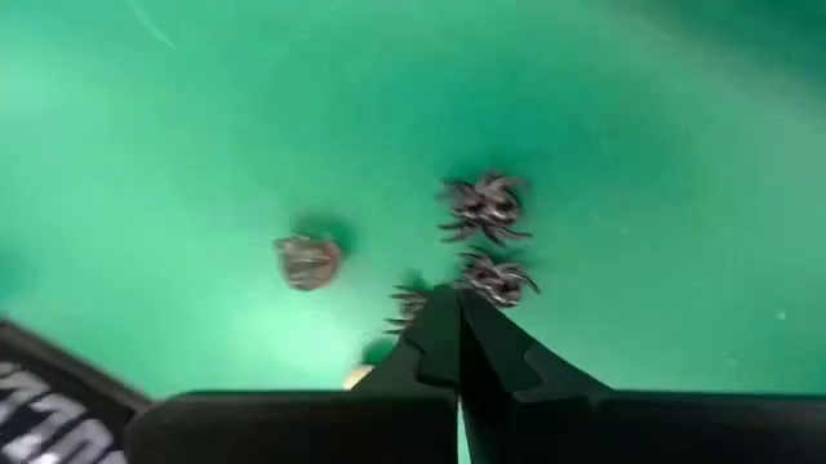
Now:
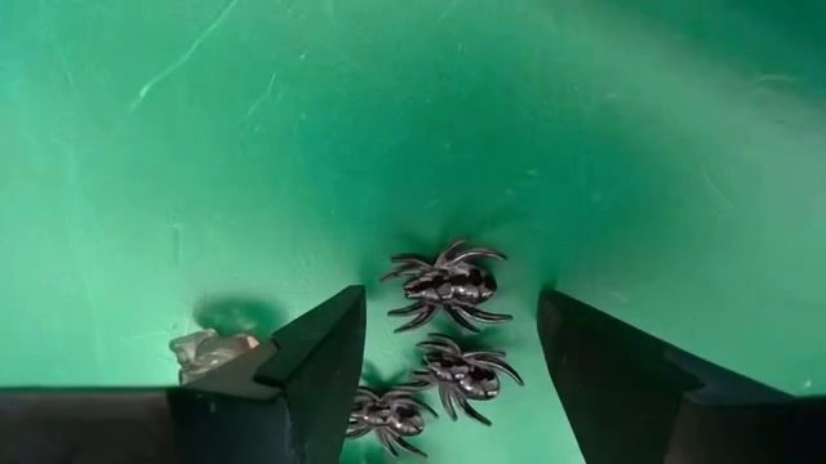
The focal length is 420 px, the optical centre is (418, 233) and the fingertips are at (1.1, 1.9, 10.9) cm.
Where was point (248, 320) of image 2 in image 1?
[331, 234]
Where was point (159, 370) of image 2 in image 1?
[263, 261]
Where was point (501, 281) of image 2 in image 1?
[526, 206]
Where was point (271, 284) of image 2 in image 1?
[347, 203]
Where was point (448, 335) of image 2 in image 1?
[482, 249]
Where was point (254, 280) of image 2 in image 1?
[333, 199]
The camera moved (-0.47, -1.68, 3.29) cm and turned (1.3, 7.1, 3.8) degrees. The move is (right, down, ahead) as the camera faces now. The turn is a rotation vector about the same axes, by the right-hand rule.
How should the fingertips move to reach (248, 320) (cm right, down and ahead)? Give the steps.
Match in image 1: (331, 234)
Lens distortion: small
With the camera's turn undone = (331, 234) rotated by (-1.3, -7.1, -3.8) degrees = (276, 251)
Parallax in y = 251 − 320 = -69 px
Pixels from centre = 251 − 233 = 18 px
Depth = (focal length × move down − pixels from centre × move ahead) / parallax = (420 × (-1.68) − 18 × 3.29) / (-69) = (-705.6 − 59.22) / (-69) = -764.82 / (-69) = 11.1 cm
Right of the camera = (x − centre x) × depth / focal length = (248 − 418) × 11.1 / 420 = -4.5 cm
Down from the camera = (y − centre y) × depth / focal length = (320 − 233) × 11.1 / 420 = 2.3 cm
From the fingertips = (right, down, depth) − fingertips = (-4.5, 2.3, 11.1) − (1.1, 1.9, 10.9) = (-5.6, 0.4, 0.2) cm
Would closing now pinch that exact spot? no
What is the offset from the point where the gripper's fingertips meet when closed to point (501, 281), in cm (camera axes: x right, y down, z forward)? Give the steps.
Match in image 1: (526, 206)
Lens distortion: small
With the camera's turn undone = (526, 206) rotated by (-1.3, -7.1, -3.8) degrees = (470, 211)
Parallax in y = 211 − 281 = -70 px
Pixels from centre = 211 − 233 = -22 px
Depth = (focal length × move down − pixels from centre × move ahead) / parallax = (420 × (-1.68) − (-22) × 3.29) / (-70) = (-705.6 − (-72.38)) / (-70) = -633.22 / (-70) = 9.0 cm
Right of the camera = (x − centre x) × depth / focal length = (501 − 418) × 9.0 / 420 = 1.8 cm
Down from the camera = (y − centre y) × depth / focal length = (281 − 233) × 9.0 / 420 = 1.0 cm
From the fingertips = (right, down, depth) − fingertips = (1.8, 1.0, 9.0) − (1.1, 1.9, 10.9) = (0.7, -0.9, -1.9) cm
Would closing now pinch that exact spot? maybe
